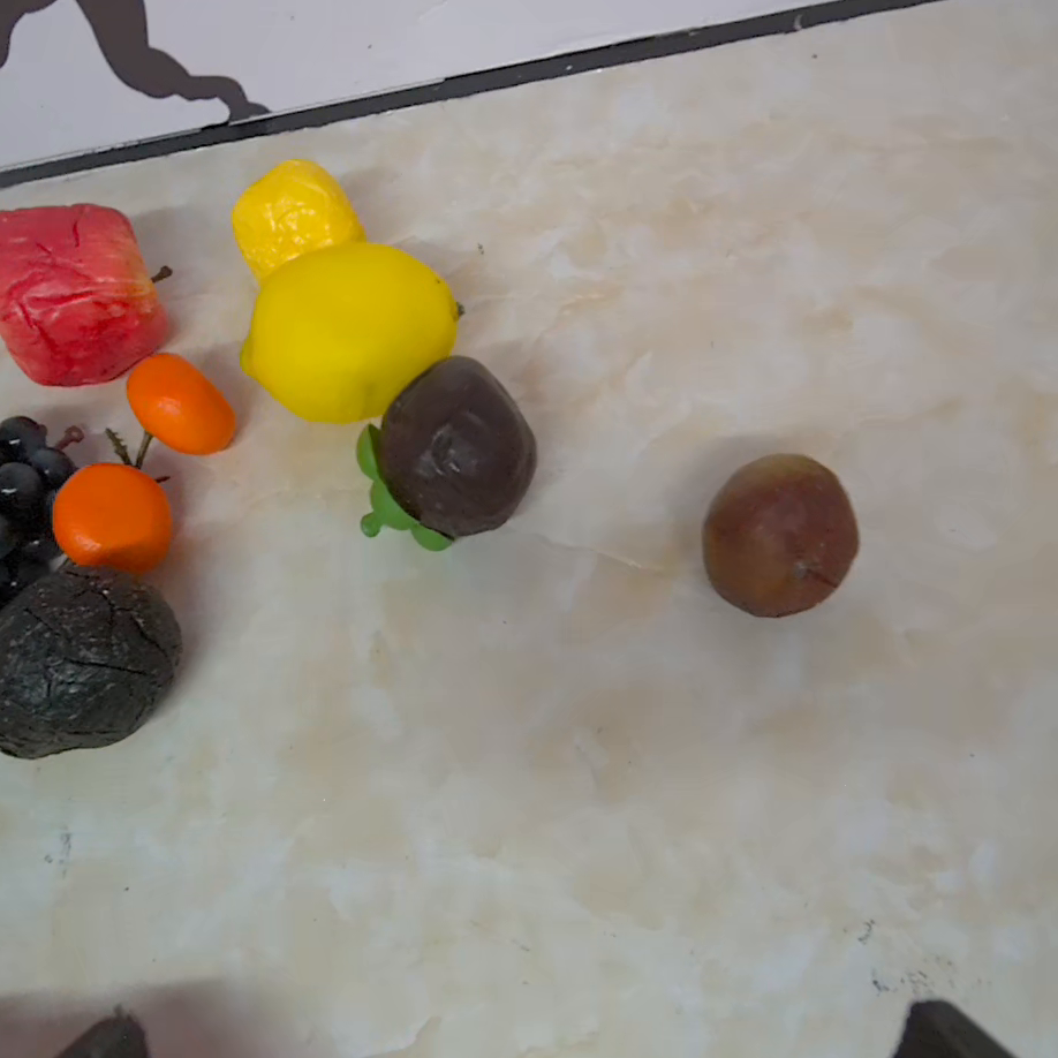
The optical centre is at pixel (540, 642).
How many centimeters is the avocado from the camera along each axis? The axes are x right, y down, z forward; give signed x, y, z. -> -15.0, 1.4, 25.8
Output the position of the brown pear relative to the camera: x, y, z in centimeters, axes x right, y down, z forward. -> 8.2, -2.5, 24.7
